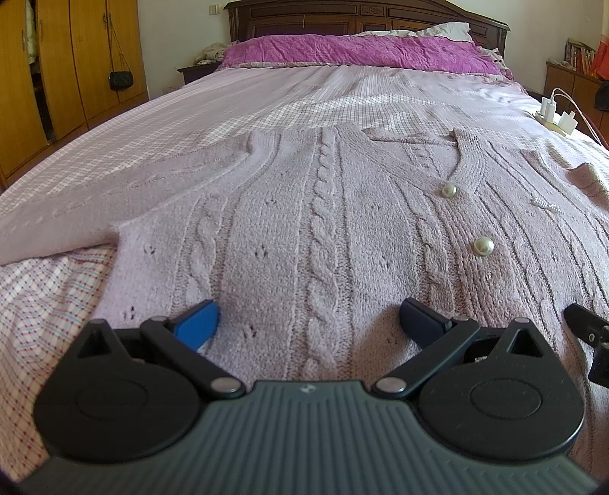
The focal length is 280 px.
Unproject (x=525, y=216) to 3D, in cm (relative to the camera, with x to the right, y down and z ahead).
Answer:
(19.0, -1.7, 19.6)

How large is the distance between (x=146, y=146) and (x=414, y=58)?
4.910 ft

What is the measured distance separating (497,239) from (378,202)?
97 mm

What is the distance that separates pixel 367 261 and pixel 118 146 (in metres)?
0.44

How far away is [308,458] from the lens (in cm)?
4.0

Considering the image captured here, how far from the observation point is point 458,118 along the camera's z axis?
17.97 inches

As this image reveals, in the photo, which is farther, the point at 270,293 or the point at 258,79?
the point at 258,79

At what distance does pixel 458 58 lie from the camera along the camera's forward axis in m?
1.29

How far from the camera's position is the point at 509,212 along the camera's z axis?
0.660 feet

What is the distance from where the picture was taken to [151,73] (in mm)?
2010

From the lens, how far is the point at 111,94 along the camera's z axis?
1.67m

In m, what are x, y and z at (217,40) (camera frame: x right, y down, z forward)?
(-0.755, -1.598, 1.825)

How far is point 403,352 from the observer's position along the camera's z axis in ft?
0.41

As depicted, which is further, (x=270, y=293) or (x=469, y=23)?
(x=469, y=23)

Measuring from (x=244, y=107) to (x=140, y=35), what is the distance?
2463mm

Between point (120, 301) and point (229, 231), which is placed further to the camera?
point (229, 231)

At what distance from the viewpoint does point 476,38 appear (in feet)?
4.94

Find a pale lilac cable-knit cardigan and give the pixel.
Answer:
(327, 236)
